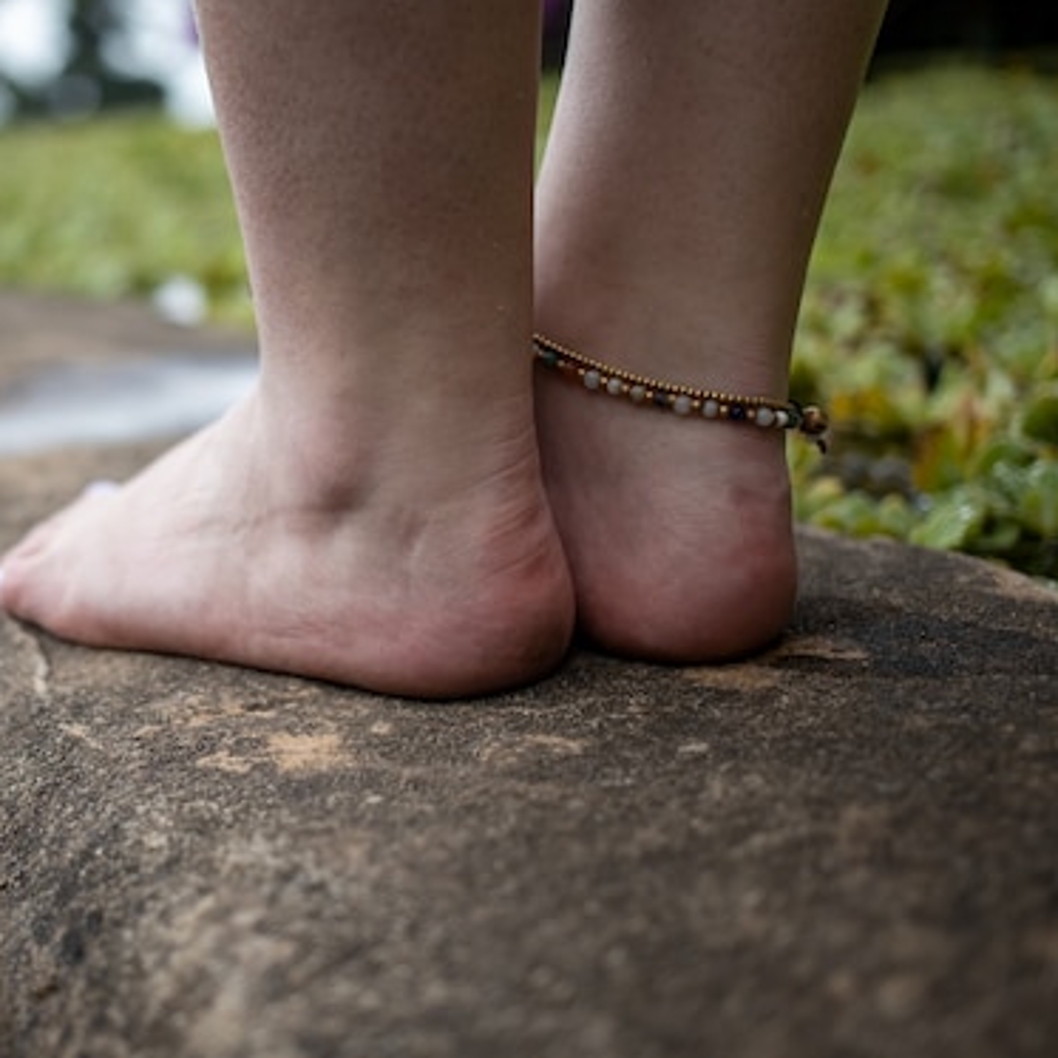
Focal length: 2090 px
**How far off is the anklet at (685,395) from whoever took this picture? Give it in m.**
Looks like 0.689m.

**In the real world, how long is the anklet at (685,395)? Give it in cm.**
It's about 10.0cm long.

